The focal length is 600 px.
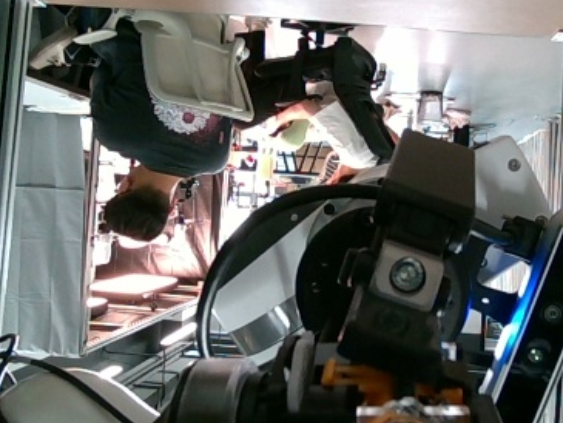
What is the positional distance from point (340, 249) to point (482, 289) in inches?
3.13

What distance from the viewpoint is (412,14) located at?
3.871 ft

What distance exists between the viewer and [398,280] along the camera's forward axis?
173mm

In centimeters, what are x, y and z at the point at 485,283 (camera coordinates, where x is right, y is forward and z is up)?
(10.3, 29.4, -3.7)

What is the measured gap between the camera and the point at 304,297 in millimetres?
279

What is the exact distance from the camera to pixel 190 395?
5.44 inches

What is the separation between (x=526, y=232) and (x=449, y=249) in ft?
0.352

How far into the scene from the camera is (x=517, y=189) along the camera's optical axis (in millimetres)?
314

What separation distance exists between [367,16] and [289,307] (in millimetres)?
1009

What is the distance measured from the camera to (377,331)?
0.510ft

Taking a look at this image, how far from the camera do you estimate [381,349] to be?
15.0 centimetres

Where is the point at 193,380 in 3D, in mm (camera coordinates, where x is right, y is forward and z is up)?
(-20, 143, -39)

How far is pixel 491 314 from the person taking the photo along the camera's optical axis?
0.964 ft

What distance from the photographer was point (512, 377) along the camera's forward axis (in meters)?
0.269

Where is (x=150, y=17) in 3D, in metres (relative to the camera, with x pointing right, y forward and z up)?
(-0.352, 1.680, 0.529)

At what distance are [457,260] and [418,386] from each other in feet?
0.474
